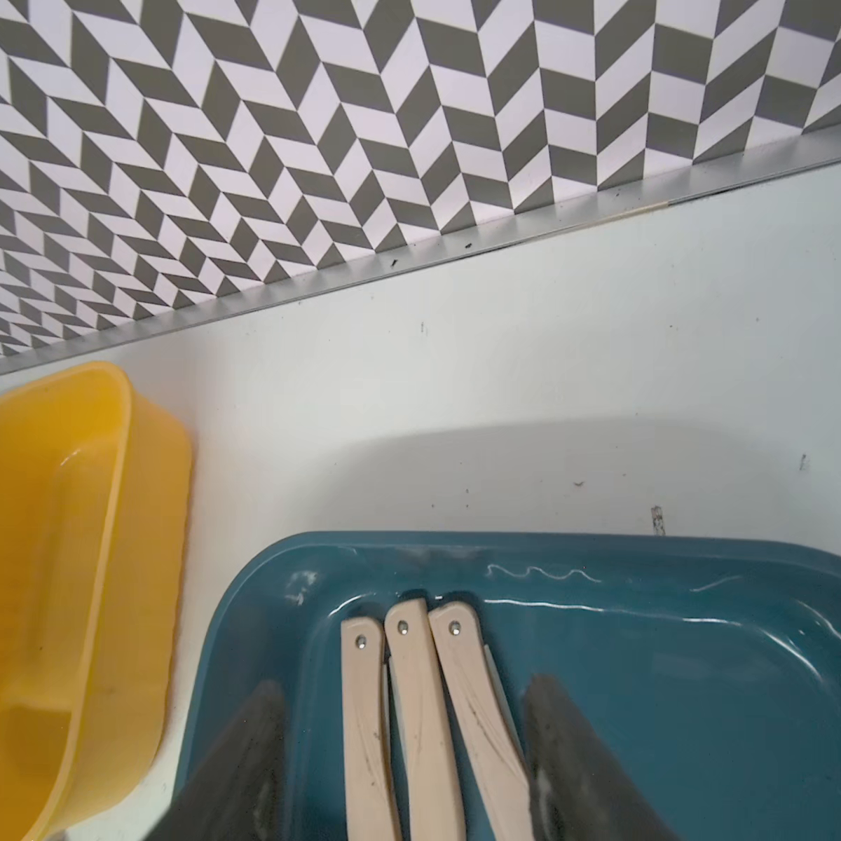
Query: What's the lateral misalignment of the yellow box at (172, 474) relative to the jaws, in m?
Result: left: 0.120 m
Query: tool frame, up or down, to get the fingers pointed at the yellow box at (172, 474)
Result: down
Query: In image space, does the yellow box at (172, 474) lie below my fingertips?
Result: no
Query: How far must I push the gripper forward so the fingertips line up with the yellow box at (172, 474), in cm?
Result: 18.7 cm
